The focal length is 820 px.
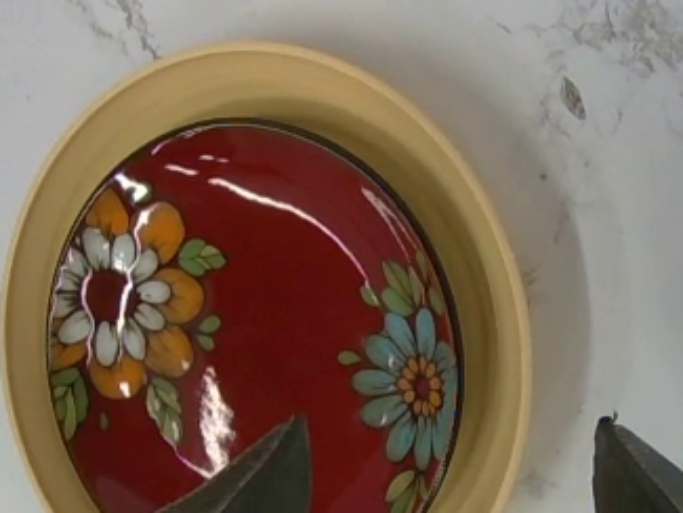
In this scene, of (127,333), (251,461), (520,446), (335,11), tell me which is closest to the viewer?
(251,461)

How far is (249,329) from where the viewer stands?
283 millimetres

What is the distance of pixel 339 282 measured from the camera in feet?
0.88

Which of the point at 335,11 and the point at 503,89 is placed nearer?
the point at 503,89

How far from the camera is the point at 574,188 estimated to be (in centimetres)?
24.5

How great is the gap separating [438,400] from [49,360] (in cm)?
14.8

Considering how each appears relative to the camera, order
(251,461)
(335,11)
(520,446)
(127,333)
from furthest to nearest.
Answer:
(127,333) > (335,11) > (520,446) > (251,461)

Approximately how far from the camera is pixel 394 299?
0.26m

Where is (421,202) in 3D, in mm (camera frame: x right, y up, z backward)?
(25, 16, -257)

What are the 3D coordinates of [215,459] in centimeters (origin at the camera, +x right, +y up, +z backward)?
(-4.3, -7.1, -29.2)

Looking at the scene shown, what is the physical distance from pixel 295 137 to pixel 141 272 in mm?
82

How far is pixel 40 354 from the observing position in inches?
12.35

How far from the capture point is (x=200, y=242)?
0.29 metres

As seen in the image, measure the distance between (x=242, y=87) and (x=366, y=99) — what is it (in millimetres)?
47

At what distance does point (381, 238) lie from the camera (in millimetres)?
254

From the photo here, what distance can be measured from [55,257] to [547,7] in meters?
0.19

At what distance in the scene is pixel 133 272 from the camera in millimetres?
304

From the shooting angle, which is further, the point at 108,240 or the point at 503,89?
the point at 108,240

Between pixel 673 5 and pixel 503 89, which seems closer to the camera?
pixel 673 5

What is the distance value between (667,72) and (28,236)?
22.4cm

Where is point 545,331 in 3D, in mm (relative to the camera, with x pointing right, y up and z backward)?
(63, -23, -249)

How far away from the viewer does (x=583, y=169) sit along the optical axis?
0.24 meters

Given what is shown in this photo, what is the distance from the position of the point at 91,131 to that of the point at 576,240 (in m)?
0.17
